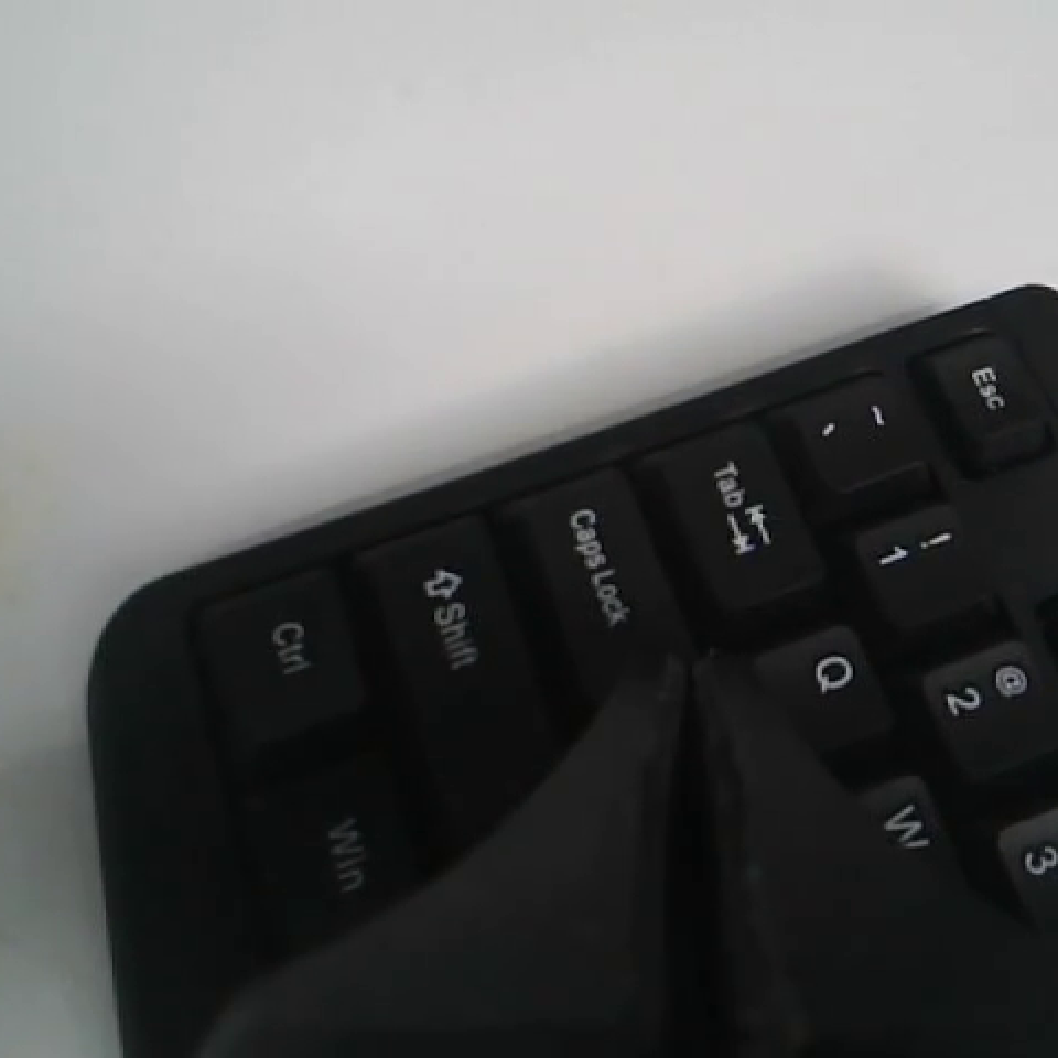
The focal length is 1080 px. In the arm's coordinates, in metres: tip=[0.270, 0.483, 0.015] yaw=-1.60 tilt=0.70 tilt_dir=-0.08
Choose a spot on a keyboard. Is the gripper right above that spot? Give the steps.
Keyboard: pixel (931, 519)
Where the gripper would land: (672, 803)
Offset right in the image ≈ 0.032 m
Offset up in the image ≈ 0.034 m
Image right, in the arm's axes = (cos(yaw), sin(yaw)) = (cos(-1.60), sin(-1.60)) = (-0.029, -1.000)
Image up, in the arm's axes = (-sin(yaw), cos(yaw)) = (1.000, -0.029)
Move = offset right × image right + offset up × image up = 0.032 × (-0.029, -1.000) + 0.034 × (1.000, -0.029) = (0.033, -0.033) m
New position = tip + move = (0.270, 0.483) + (0.033, -0.033) = (0.303, 0.450) m
Length of the move = √(0.033² + (-0.033)²) = 0.047 m
Lined up (within 0.02 m)? 0.047 ≥ 0.02, so no
